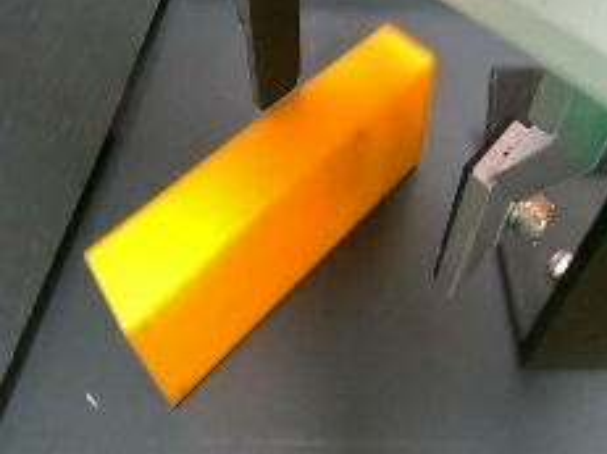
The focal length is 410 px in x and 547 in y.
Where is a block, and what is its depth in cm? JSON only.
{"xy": [185, 279], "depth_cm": 13.2}
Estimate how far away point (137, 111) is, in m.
0.25
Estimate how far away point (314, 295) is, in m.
0.19
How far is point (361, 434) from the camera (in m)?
0.16
